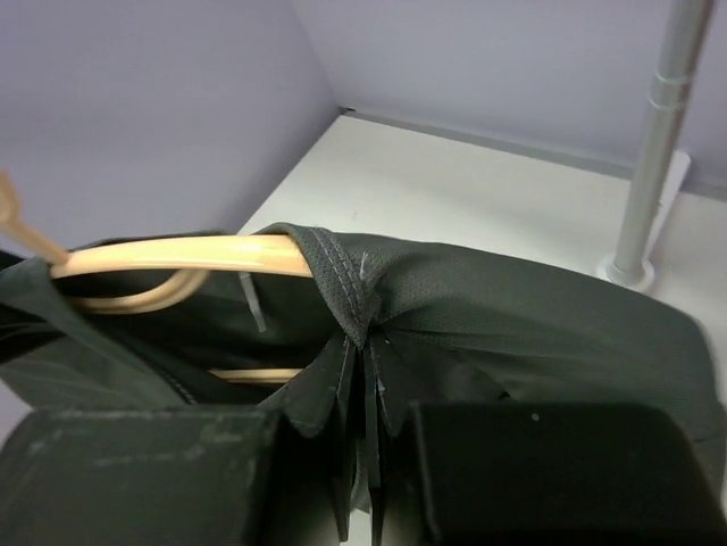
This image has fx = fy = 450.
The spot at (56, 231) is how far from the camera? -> 609 millimetres.
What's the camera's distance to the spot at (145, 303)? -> 190 millimetres.
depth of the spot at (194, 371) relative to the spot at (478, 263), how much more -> 43 millimetres.
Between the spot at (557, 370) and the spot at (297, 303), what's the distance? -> 108 millimetres.
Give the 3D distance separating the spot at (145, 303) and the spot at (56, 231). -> 535 millimetres.
